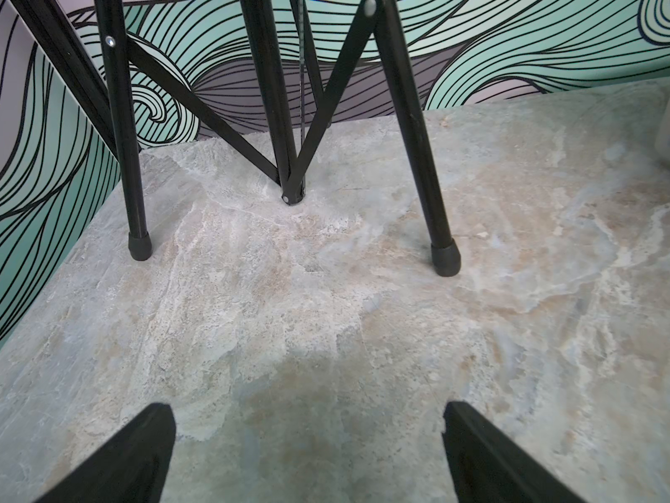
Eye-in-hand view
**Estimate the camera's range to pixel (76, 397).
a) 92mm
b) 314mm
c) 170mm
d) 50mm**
c

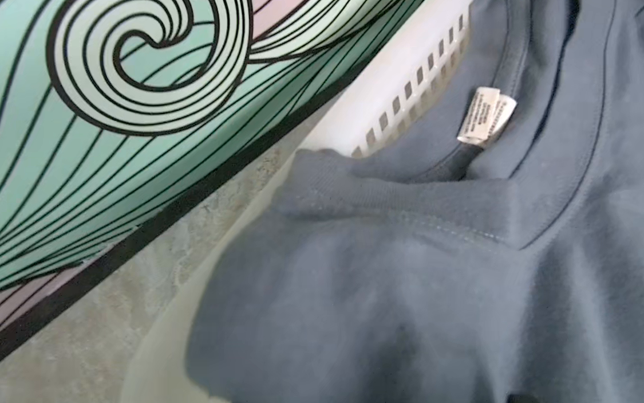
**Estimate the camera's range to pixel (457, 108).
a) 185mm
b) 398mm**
a

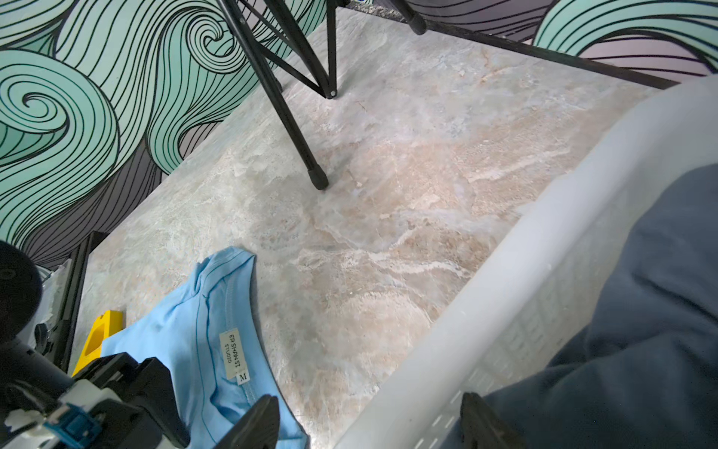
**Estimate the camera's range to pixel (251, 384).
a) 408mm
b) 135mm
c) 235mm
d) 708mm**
c

